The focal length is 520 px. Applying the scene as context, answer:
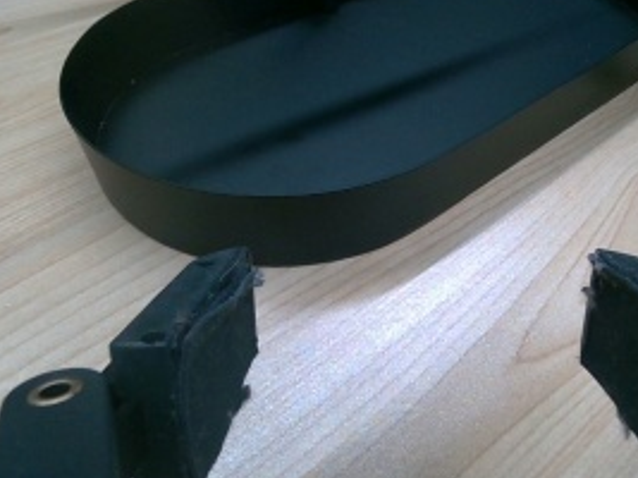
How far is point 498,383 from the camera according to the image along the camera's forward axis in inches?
5.35

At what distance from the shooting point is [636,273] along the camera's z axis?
0.259ft

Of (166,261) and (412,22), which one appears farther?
(412,22)

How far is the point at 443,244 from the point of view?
16.9cm

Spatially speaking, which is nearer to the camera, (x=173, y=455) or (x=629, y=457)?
(x=173, y=455)

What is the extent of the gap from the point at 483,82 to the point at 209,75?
0.12 metres

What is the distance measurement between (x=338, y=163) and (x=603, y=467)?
0.13m

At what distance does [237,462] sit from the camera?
12.6 centimetres

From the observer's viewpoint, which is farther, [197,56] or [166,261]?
[197,56]

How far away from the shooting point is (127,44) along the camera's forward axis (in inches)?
8.67

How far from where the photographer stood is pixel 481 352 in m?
0.14

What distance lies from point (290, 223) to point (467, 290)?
5.8 cm

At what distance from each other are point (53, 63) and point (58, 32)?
0.03m

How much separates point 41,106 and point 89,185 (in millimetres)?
59

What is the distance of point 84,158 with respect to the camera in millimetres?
204

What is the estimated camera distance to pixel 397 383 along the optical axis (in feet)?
0.45

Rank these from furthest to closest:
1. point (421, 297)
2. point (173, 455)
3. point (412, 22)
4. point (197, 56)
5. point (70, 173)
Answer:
point (412, 22)
point (197, 56)
point (70, 173)
point (421, 297)
point (173, 455)

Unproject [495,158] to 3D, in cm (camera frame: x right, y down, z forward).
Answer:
(6.3, -2.9, 18.0)

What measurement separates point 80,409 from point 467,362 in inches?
4.14

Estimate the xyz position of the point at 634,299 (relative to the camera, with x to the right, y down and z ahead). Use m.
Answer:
(0.049, 0.009, 0.075)

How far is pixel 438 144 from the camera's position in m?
0.20

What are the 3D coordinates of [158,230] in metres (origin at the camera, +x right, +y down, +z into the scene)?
(-0.050, -0.003, 0.169)

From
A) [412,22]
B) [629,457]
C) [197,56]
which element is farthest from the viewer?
[412,22]
